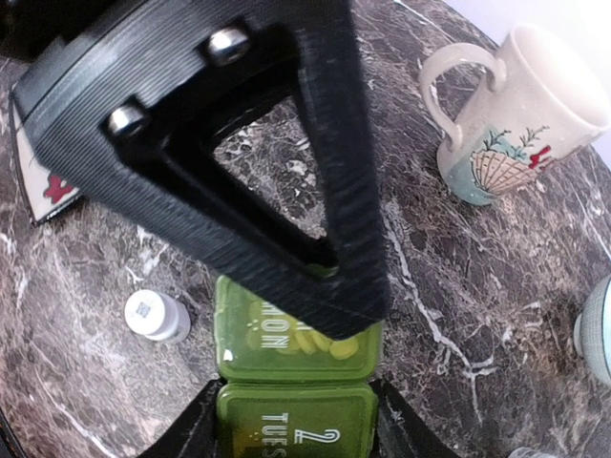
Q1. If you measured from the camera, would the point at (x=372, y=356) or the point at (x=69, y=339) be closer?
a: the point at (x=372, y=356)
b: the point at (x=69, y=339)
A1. a: the point at (x=372, y=356)

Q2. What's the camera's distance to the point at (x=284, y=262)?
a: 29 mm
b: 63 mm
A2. b: 63 mm

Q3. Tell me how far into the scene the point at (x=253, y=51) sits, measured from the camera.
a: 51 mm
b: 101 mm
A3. a: 51 mm

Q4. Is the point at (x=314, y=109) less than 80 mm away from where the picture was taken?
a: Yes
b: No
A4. a: Yes

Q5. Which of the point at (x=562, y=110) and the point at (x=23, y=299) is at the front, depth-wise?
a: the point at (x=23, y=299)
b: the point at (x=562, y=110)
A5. b: the point at (x=562, y=110)

